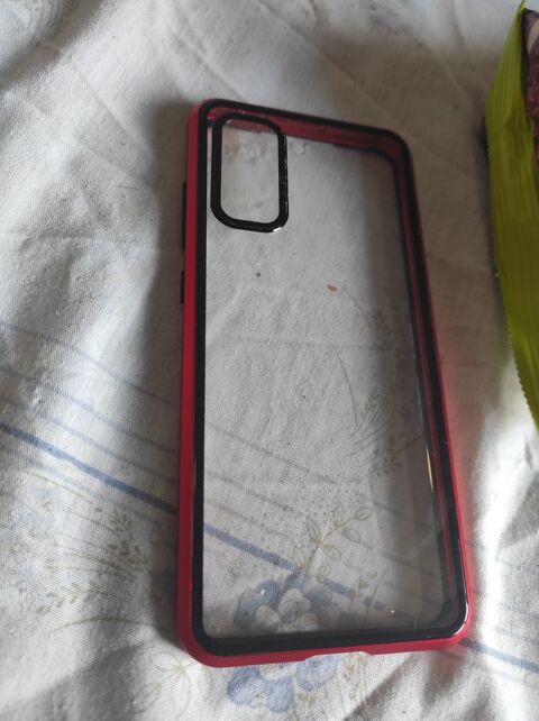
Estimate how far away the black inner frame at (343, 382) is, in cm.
15.1
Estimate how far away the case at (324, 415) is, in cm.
15.1
